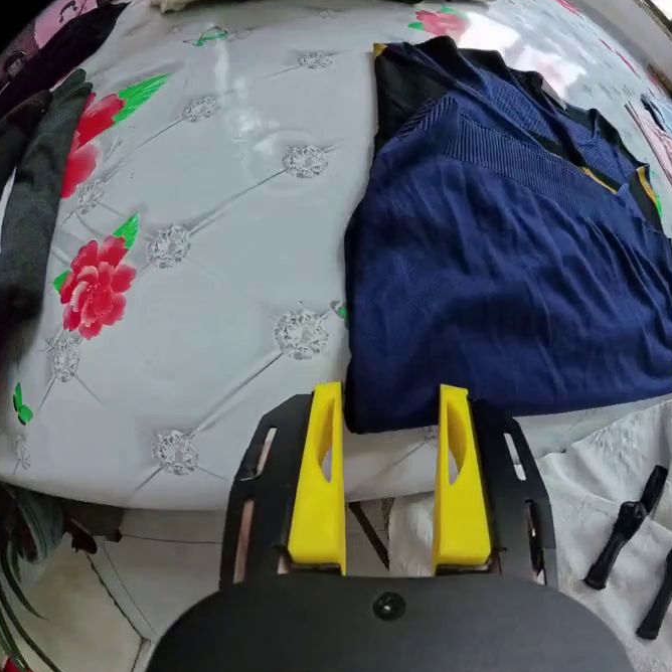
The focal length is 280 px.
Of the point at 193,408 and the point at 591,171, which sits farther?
the point at 591,171

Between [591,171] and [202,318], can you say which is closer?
[202,318]

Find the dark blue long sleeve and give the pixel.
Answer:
(513, 268)

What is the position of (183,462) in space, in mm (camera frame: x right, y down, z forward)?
(-123, 91, 193)

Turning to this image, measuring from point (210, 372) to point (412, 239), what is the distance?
7.25 inches

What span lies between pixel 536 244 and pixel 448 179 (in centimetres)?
10.8

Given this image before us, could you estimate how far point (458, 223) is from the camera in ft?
0.718

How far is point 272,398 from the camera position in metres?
0.203

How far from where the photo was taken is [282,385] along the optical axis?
205mm

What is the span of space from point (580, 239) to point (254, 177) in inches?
13.48

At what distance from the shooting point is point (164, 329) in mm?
204

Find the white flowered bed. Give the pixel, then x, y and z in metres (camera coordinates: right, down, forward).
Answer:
(211, 197), at (-0.108, -0.118, 0.221)

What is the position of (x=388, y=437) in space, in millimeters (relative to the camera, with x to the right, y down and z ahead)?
(40, 79, 210)

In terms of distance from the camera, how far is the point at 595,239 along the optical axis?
0.794 feet

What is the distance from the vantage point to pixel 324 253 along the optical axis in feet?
0.735

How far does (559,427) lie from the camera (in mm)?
226

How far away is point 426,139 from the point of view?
229 millimetres

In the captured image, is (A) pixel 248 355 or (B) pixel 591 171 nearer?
(A) pixel 248 355

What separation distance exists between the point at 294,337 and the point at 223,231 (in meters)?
0.105
